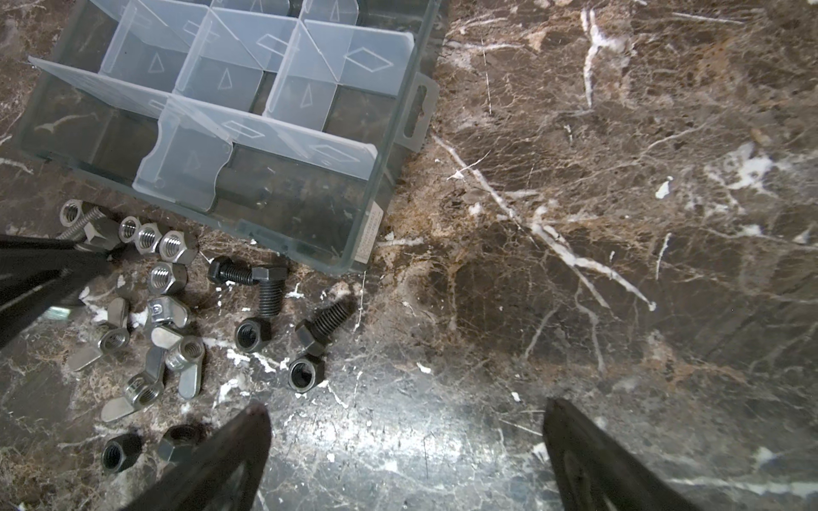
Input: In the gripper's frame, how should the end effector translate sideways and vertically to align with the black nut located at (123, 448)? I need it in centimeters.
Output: Shift 20.5 cm to the left and 12.4 cm down.
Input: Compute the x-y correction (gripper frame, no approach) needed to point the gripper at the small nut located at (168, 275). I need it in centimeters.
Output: The sideways and vertical offset from the gripper's axis to the small nut located at (168, 275) is 18.3 cm to the left and 2.7 cm down.
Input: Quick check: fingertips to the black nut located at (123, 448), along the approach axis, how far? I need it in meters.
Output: About 0.066 m.
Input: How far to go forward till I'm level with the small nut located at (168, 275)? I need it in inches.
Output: Looks like 5.1 in.
